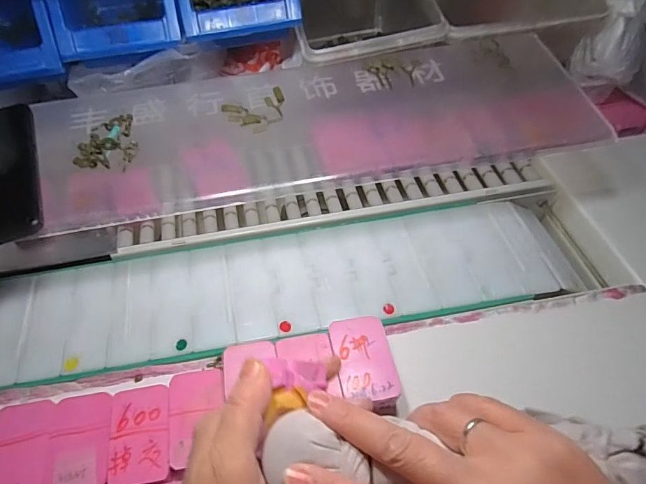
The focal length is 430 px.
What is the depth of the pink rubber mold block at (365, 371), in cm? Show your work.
Endpoints: (357, 318), (378, 412)
Actual size ~ 7.8 cm
Size in pixels = sqrt((378 - 357)**2 + (412 - 318)**2) = 96 px
Depth = focal length * actual size / size in pixels = 430 * 7.8 / 96 = 34.9 cm
